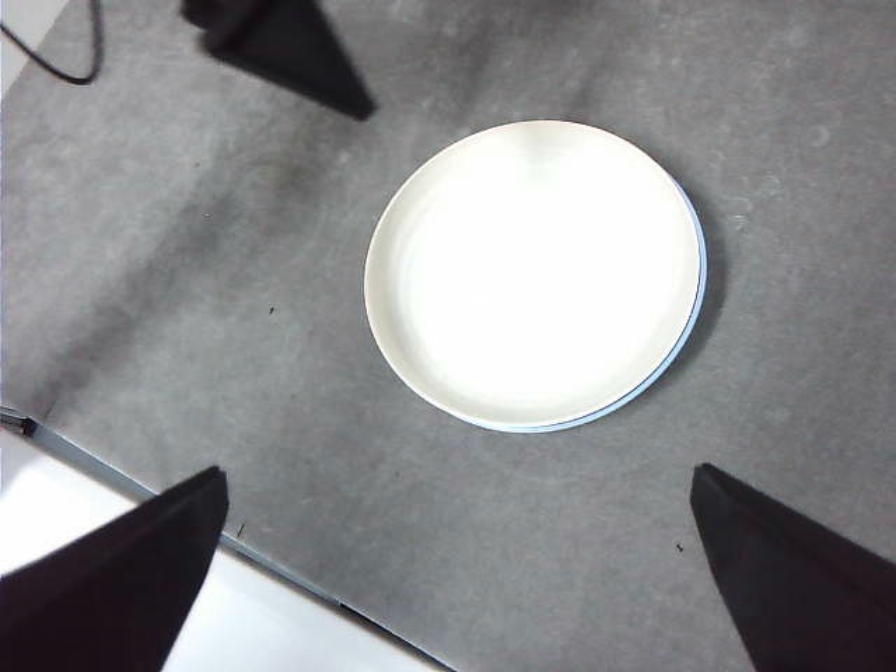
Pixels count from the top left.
fingers to the white plate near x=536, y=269 how far
Answer:
30 centimetres.
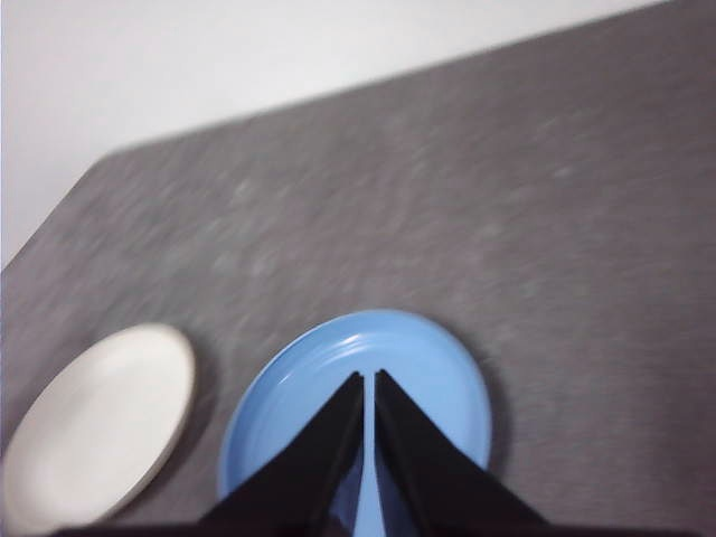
fingers to the white plate near x=97, y=433 how far
Answer:
45 centimetres.
